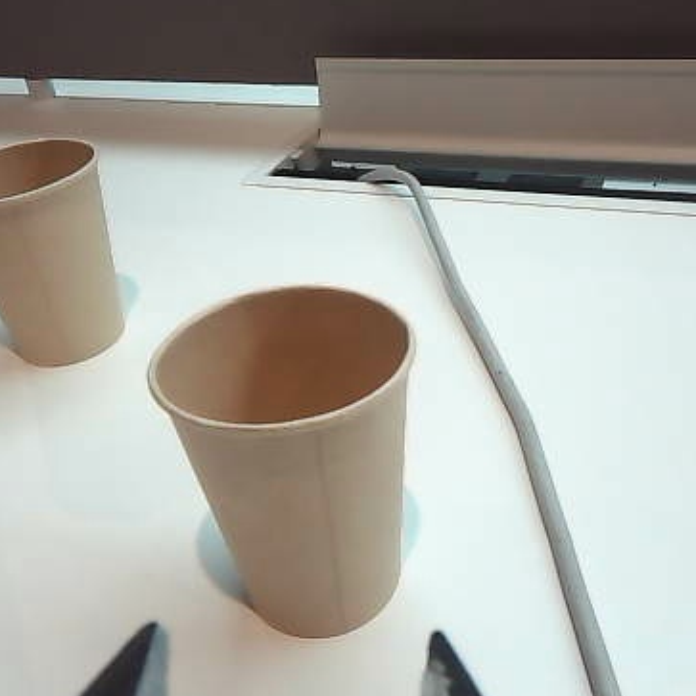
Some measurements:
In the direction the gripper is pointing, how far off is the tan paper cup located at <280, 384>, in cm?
17.3cm or so.
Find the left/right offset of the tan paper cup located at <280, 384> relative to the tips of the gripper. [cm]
2.5cm left, more or less.
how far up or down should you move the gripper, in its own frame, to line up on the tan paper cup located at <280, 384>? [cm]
It's 9.2cm down.
